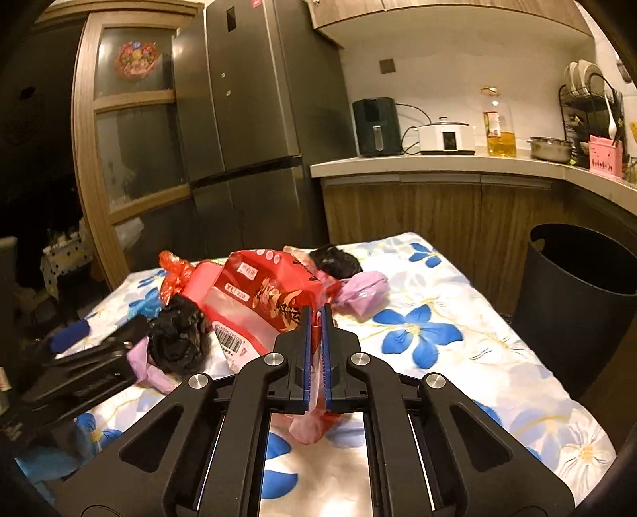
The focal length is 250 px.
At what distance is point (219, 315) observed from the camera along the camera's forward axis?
0.191 metres

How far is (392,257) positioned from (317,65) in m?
1.032

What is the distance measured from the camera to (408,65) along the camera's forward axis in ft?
3.185

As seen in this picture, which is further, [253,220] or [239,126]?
[253,220]

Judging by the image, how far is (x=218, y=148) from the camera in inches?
37.50

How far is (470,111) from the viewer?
36.38 inches

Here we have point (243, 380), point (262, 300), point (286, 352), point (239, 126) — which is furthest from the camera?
point (239, 126)

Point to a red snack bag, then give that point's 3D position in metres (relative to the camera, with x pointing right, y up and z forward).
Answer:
(271, 294), at (-0.032, -0.031, 0.173)

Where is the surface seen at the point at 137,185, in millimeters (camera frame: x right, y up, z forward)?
(-941, 359, 991)

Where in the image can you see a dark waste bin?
(577, 302)

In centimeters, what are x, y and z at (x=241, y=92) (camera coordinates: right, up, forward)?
(-29.8, 64.0, 77.8)

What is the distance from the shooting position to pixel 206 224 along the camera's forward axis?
1220mm

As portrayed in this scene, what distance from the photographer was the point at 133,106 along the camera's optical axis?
2.718 ft

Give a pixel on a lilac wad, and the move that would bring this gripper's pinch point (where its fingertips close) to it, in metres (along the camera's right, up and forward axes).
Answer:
(362, 292), offset (0.050, -0.007, 0.129)

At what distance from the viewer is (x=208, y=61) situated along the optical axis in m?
0.772

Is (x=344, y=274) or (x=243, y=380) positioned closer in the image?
(x=243, y=380)

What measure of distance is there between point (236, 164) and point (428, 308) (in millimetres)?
933

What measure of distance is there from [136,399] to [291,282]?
214 mm

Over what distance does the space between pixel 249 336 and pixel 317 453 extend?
0.350ft

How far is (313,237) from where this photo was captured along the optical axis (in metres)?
0.967
